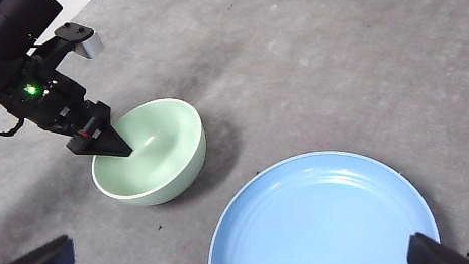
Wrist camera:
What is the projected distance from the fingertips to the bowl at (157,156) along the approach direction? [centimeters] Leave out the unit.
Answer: 40.7
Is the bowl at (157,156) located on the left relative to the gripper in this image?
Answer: Yep.
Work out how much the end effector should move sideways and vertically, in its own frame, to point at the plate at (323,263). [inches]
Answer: 2.9 to the right / 6.9 down
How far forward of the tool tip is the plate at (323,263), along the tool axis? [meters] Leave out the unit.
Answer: 0.229
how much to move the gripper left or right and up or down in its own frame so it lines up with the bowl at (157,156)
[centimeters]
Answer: 10.2 to the left / 14.9 down
